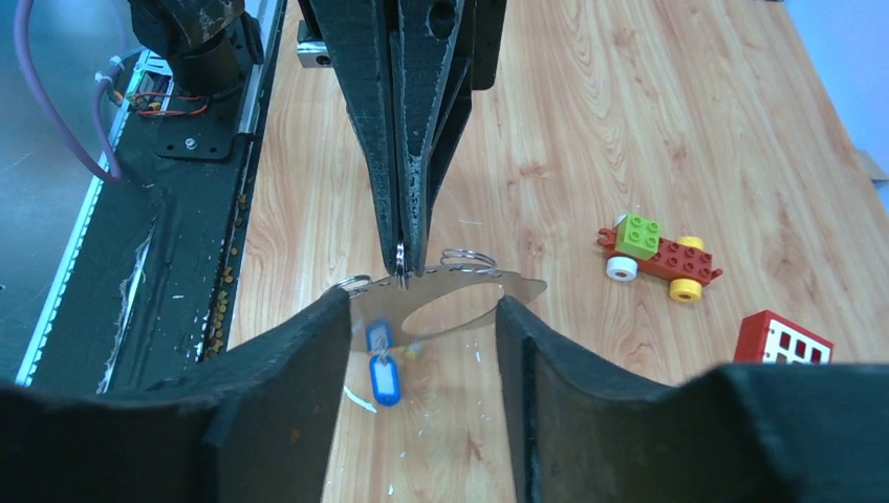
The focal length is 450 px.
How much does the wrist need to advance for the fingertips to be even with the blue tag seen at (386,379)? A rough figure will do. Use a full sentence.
For the fingertips to be even with the blue tag seen at (386,379), the arm must advance 6 cm.
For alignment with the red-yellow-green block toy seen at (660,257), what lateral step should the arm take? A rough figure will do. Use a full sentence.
The left/right gap between the gripper fingers and the red-yellow-green block toy seen at (660,257) measures 21 cm right.
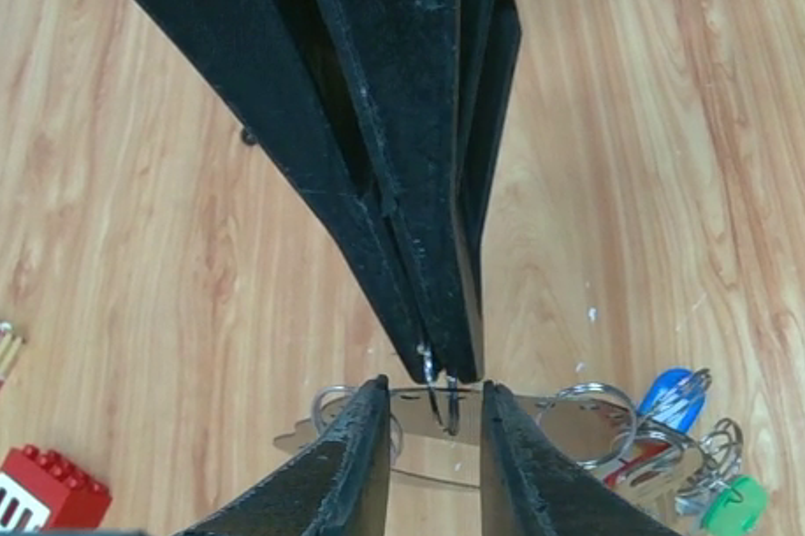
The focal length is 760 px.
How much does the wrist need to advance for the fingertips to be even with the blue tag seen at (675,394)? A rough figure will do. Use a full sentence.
For the fingertips to be even with the blue tag seen at (675,394), the arm must advance 10 cm.
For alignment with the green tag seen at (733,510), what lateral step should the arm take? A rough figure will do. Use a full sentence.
The left/right gap between the gripper fingers and the green tag seen at (733,510) measures 12 cm right.
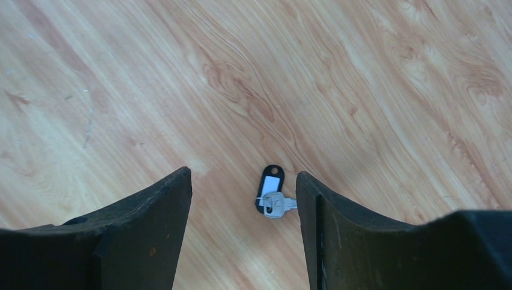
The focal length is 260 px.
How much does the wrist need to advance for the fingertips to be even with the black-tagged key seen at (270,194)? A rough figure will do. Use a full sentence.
For the fingertips to be even with the black-tagged key seen at (270,194), the arm must advance 4 cm.
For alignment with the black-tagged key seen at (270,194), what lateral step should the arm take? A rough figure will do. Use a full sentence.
The left/right gap between the gripper fingers and the black-tagged key seen at (270,194) measures 2 cm right.
